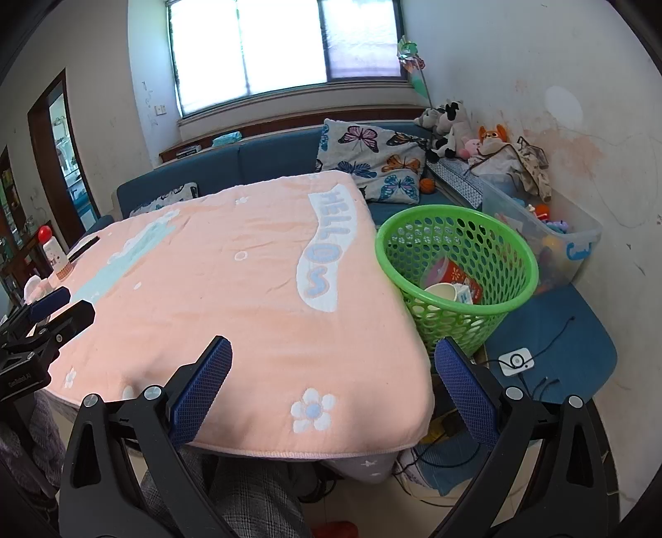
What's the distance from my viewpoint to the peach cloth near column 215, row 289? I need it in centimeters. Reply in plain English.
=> The peach cloth near column 215, row 289 has a depth from the camera of 35.2 cm.
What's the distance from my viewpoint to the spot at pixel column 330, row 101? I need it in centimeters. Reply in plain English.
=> The spot at pixel column 330, row 101 has a depth from the camera of 174.5 cm.
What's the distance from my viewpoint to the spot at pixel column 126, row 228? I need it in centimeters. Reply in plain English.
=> The spot at pixel column 126, row 228 has a depth from the camera of 64.5 cm.
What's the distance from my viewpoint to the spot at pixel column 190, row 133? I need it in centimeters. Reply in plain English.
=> The spot at pixel column 190, row 133 has a depth from the camera of 175.8 cm.
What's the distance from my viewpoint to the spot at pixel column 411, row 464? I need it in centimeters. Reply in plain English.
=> The spot at pixel column 411, row 464 has a depth from the camera of 38.5 cm.
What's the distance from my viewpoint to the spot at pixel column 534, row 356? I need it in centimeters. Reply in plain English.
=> The spot at pixel column 534, row 356 has a depth from the camera of 46.2 cm.
